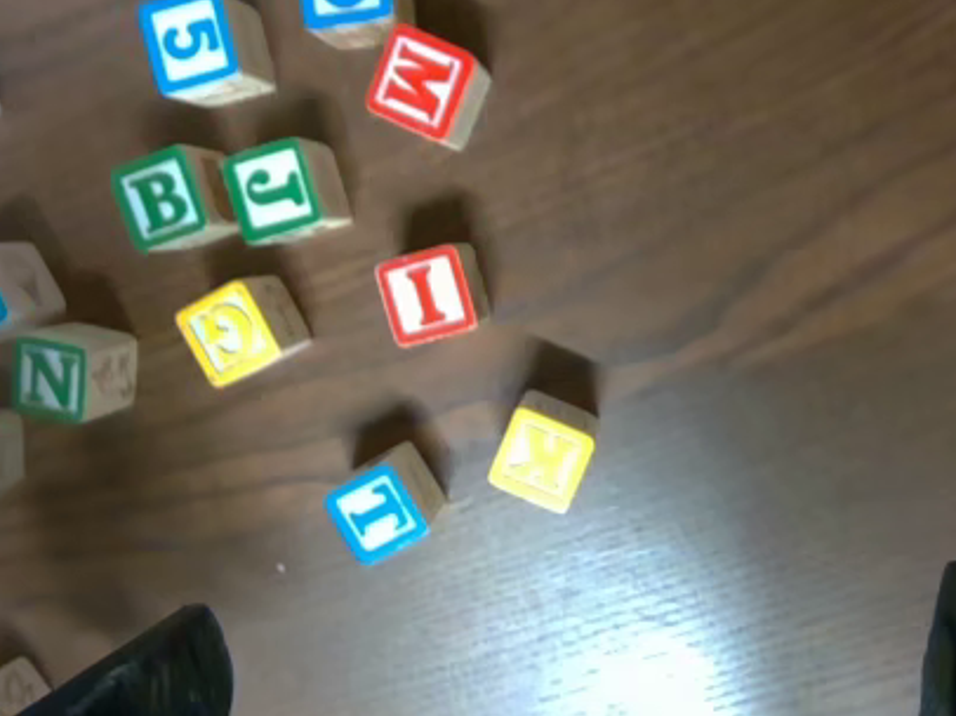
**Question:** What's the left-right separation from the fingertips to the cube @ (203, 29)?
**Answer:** 12.0 cm left

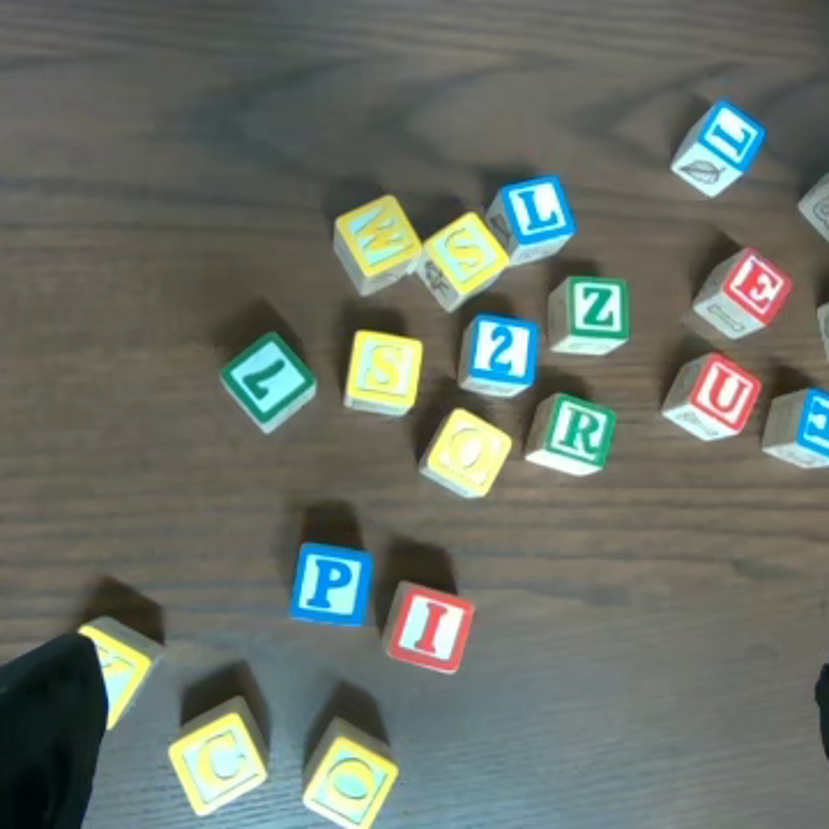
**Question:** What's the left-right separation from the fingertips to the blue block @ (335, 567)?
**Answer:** 4.9 cm left

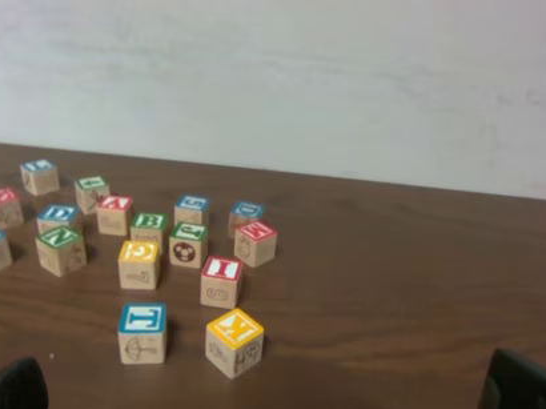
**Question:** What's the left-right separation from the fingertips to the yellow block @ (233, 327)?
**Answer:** 1.8 cm left

